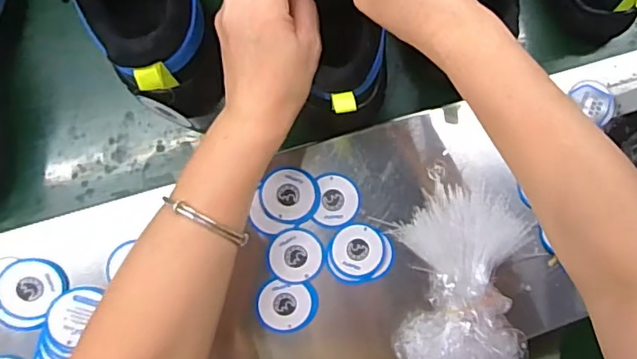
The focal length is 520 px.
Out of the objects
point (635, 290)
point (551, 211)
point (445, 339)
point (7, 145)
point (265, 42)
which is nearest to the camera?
point (635, 290)

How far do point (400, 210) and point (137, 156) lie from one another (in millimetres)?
239

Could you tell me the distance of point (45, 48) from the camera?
20.53 inches

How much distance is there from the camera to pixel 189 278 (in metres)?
0.371

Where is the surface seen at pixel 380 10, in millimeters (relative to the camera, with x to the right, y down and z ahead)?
(43, -112, 352)

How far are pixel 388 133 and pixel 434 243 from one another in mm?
109

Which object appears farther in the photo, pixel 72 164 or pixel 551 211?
pixel 72 164

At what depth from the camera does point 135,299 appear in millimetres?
364

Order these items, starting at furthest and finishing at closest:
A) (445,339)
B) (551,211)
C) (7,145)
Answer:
(7,145) → (445,339) → (551,211)

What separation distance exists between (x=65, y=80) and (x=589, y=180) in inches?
17.76

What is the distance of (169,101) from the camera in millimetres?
462

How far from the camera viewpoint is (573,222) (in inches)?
12.03

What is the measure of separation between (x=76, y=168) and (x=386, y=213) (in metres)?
0.271

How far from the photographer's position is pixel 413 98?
49.6 centimetres

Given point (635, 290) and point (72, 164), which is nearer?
point (635, 290)

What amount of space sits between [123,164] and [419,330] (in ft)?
0.986

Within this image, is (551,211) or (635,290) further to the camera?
(551,211)

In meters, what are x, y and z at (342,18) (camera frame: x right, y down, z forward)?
(0.022, -0.129, 0.433)

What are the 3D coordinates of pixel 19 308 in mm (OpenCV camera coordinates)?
(-231, 104, 472)

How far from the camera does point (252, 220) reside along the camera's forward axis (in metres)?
0.475

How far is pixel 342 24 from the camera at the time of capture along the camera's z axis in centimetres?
43.4

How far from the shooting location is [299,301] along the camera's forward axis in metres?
0.466

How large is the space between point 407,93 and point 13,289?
365mm
